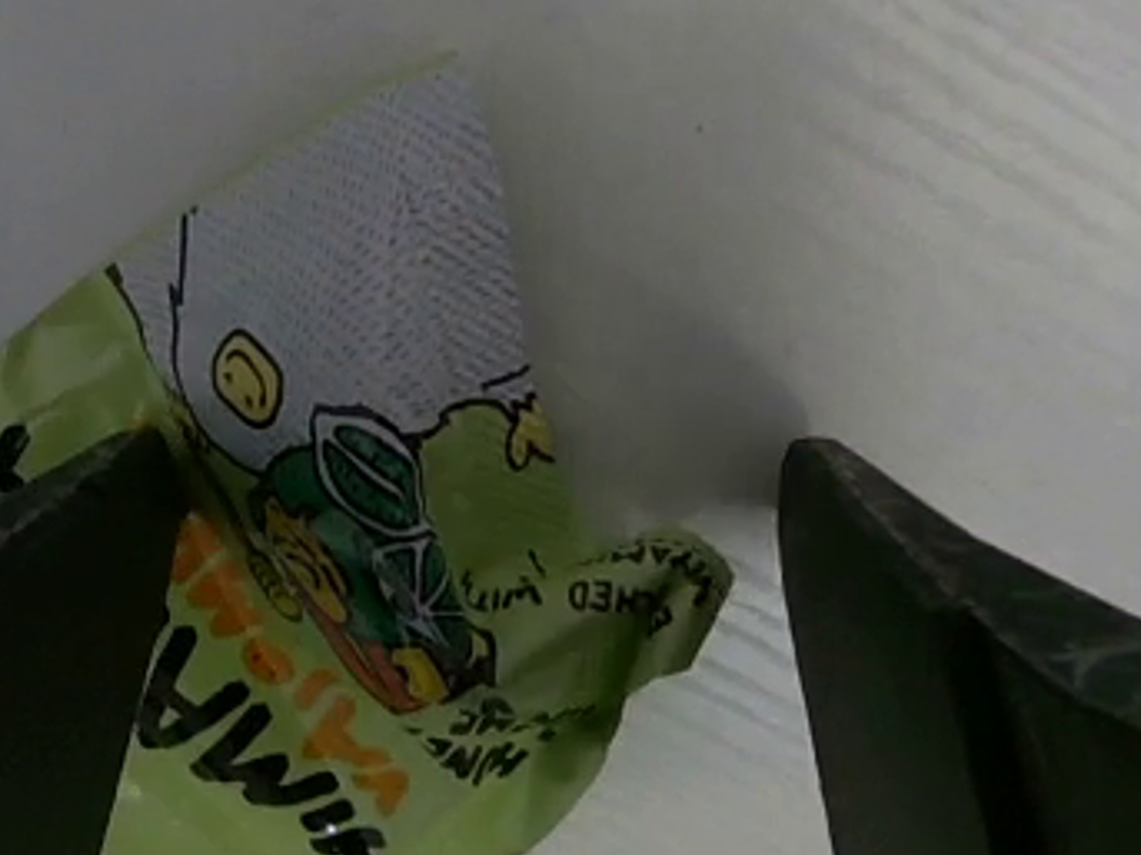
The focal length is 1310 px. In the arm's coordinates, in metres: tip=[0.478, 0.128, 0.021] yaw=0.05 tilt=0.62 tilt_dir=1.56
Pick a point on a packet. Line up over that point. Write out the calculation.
Packet: pixel (397, 663)
Going straight down, the gripper lands at: (470, 465)
Offset right in the image: about -0.008 m
Offset up in the image: about -0.015 m
Image right, in the arm's axes = (cos(yaw), sin(yaw)) = (cos(0.05), sin(0.05)) = (0.999, 0.050)
Image up, in the arm's axes = (-sin(yaw), cos(yaw)) = (-0.050, 0.999)
Move = offset right * image right + offset up * image up = -0.008 * (0.999, 0.050) + (-0.015) * (-0.050, 0.999) = (-0.007, -0.015) m
Target = tip + move = (0.478, 0.128) + (-0.007, -0.015) = (0.471, 0.113) m
Distance to move = sqrt((-0.007)^2 + (-0.015)^2) = 0.017 m
Already lined up (within 0.02 m)? 0.017 < 0.02, so yes
